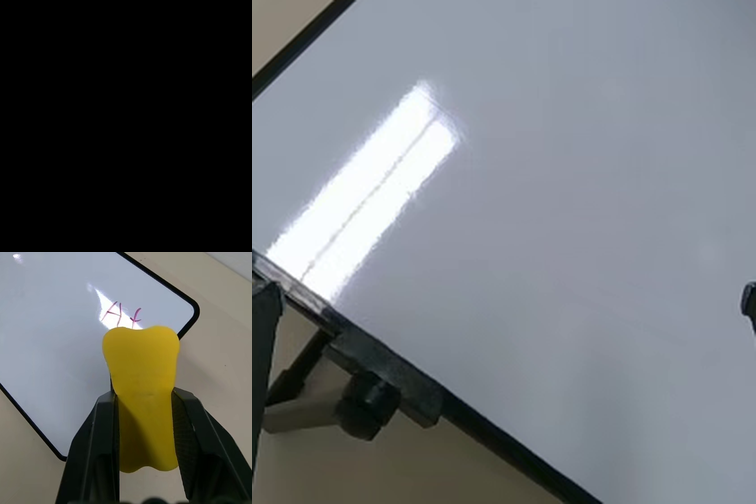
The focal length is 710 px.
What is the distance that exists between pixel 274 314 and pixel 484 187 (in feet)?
0.310

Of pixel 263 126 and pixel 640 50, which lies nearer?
pixel 263 126

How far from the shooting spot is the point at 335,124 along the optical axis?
174 millimetres

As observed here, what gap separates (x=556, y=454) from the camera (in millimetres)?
168

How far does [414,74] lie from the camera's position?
0.188m

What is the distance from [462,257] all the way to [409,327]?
0.023 meters

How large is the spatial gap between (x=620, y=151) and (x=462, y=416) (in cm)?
9.3

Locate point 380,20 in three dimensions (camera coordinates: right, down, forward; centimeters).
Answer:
(-3.4, -6.3, 18.9)

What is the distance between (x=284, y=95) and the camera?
0.559 ft

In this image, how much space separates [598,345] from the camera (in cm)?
18.3

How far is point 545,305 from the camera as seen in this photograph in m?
0.181

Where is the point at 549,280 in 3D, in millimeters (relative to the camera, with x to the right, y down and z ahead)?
(11, 7, 184)

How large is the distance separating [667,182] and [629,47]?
0.047 m

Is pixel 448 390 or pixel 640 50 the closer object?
pixel 448 390

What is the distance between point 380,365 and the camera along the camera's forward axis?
0.158m

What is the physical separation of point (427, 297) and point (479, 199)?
31 millimetres

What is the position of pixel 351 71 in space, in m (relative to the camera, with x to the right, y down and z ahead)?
(-0.040, -0.047, 0.181)

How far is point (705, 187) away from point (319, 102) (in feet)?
0.385

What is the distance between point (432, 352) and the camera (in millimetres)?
165

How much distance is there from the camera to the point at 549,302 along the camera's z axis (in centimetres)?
18.2
